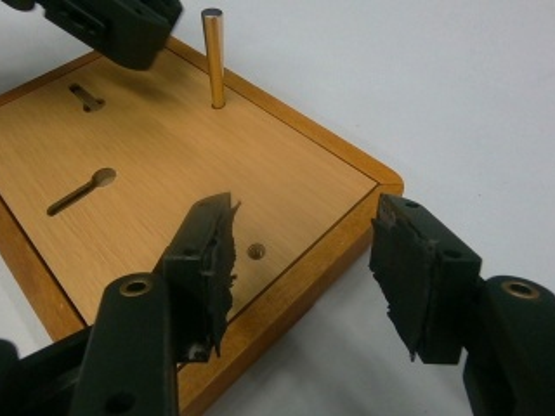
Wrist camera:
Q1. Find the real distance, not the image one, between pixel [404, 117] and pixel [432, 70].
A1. 46 millimetres

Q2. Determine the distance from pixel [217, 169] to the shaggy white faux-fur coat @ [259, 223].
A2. I can't spot any shaggy white faux-fur coat.

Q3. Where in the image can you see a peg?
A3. [214, 59]

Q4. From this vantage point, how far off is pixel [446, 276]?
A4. 69 millimetres

